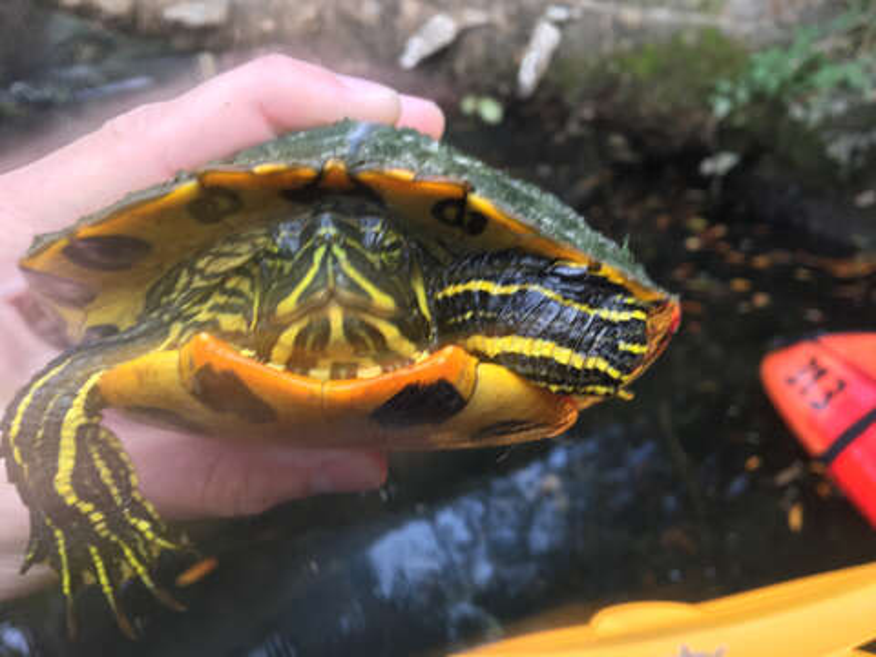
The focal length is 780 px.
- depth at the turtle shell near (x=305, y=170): 15.4 cm.
